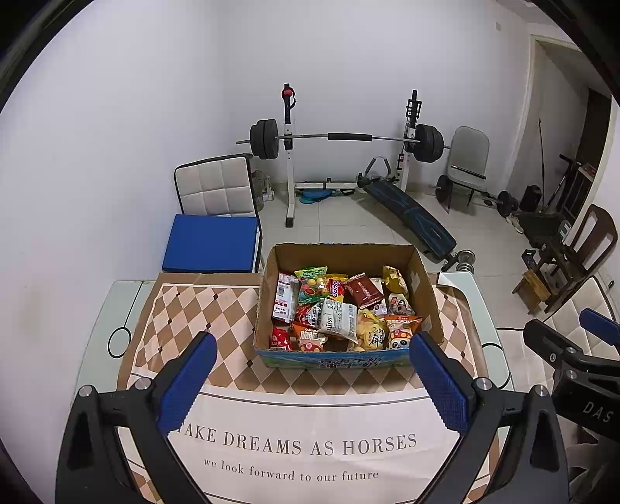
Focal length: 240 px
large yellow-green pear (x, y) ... not in view
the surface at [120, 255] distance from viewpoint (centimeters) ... 67.8
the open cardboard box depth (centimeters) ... 45.4
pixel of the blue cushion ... [211, 242]
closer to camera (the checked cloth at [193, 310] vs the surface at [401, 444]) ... surface at [401, 444]
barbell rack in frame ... yes
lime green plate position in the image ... lime green plate not visible
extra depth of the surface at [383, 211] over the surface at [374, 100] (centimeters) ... 45.6
